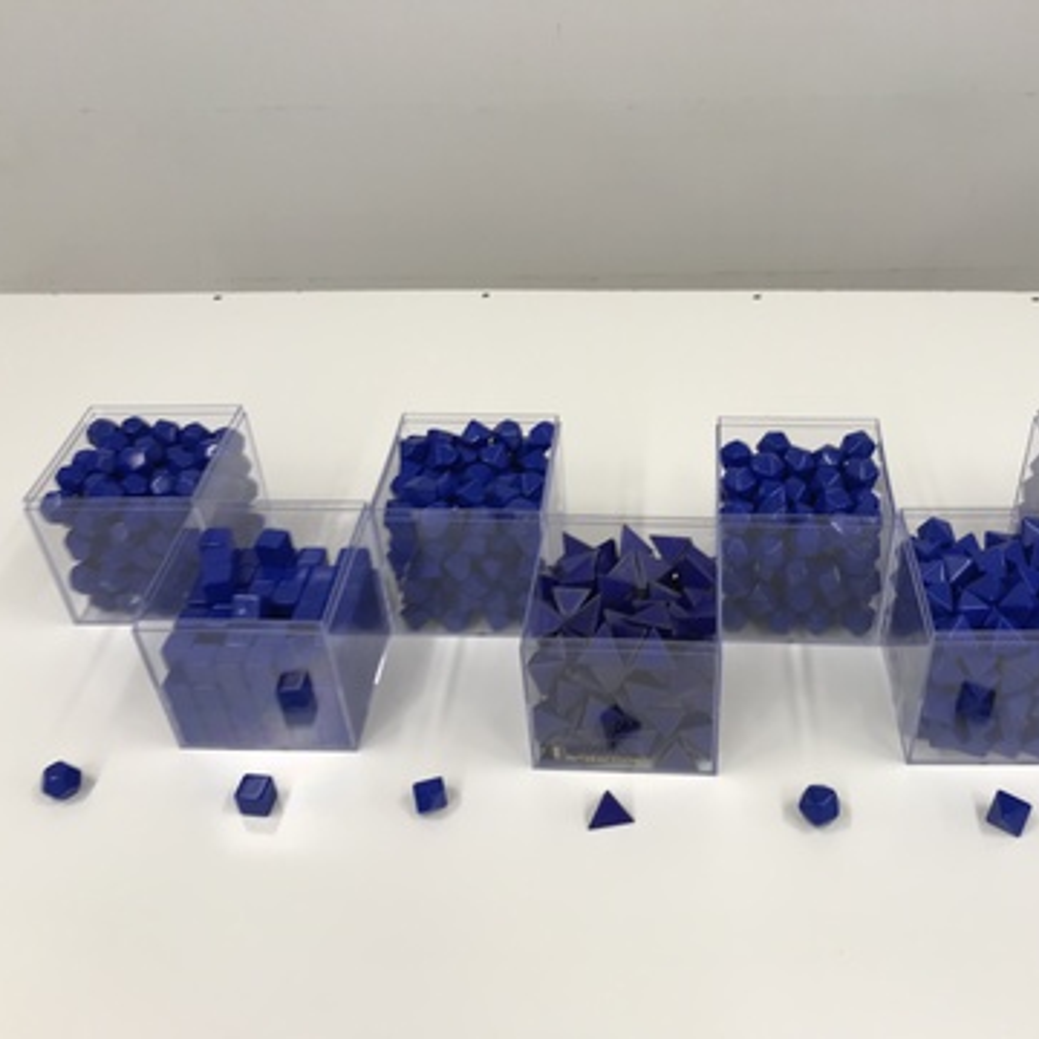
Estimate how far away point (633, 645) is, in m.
0.605
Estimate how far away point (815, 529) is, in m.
0.665
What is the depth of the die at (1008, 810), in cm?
59.2
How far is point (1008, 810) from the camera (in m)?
0.584
